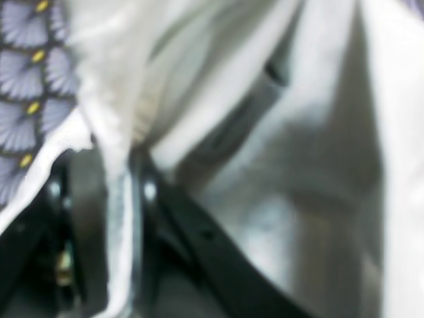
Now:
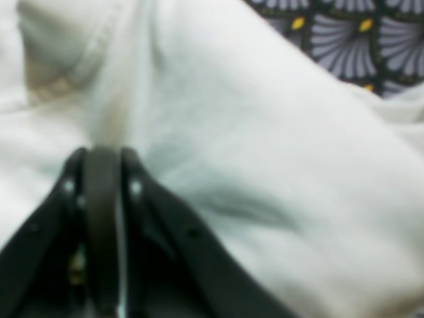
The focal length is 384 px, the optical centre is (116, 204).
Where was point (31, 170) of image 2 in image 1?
out of view
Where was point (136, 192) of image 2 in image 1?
on the gripper
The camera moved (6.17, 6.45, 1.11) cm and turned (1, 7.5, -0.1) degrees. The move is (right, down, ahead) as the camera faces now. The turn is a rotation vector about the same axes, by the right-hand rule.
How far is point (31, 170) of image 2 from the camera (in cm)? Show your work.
In image 1: out of view, so can't triangulate
Estimated depth: about 13.1 cm
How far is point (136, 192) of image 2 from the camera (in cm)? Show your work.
In image 1: it moves with the camera, so can't triangulate
Estimated depth: about 9.7 cm
